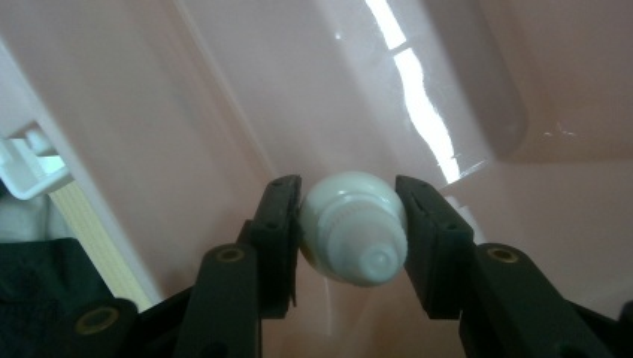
[request] Width of the small white bottle at (353,227) please.
A. 0.026 m
B. 0.013 m
C. 0.050 m
D. 0.007 m
[reply] A. 0.026 m
[request] Depth to the small white bottle at (353,227), please.
A. 0.126 m
B. 0.356 m
C. 0.075 m
D. 0.212 m
[reply] C. 0.075 m
